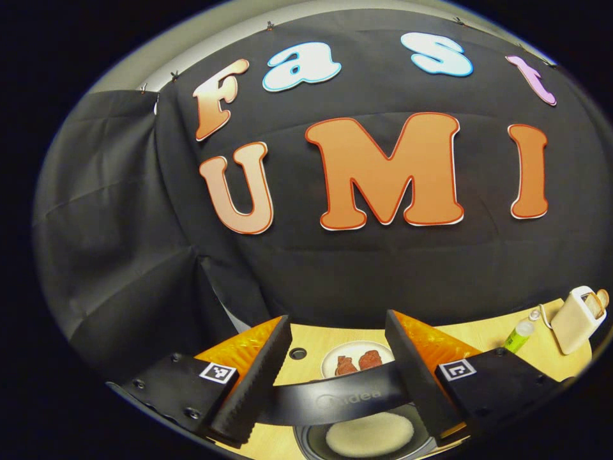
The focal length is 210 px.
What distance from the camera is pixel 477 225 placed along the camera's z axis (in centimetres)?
39.1

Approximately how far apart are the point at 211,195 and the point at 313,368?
0.742m

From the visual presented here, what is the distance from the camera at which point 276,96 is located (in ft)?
1.490

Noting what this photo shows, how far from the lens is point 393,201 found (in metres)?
0.451

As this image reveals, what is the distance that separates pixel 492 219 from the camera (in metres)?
0.368

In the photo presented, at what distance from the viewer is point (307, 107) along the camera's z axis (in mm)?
441

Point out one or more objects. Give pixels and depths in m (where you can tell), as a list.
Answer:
- small white plate (354,361): 0.450 m
- pot (370,437)

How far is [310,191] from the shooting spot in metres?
0.525

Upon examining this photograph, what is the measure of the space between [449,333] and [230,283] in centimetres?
93.5

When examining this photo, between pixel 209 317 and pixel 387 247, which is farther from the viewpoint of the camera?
pixel 209 317

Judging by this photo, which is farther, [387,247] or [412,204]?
[387,247]

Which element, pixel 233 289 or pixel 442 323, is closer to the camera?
pixel 442 323

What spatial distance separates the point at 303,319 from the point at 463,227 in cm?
70.3

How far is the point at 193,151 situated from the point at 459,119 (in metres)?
0.877

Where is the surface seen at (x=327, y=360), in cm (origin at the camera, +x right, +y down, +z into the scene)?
(4.7, 42.6, 47.5)

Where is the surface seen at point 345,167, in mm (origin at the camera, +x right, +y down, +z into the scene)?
(91, -172, 461)

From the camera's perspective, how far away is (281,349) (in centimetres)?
11.7

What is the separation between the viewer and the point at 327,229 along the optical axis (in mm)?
546
